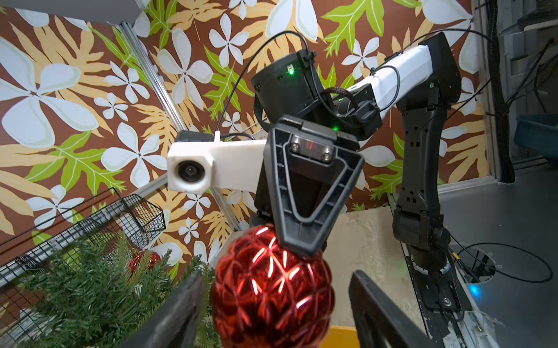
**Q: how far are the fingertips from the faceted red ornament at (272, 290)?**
1.9 cm

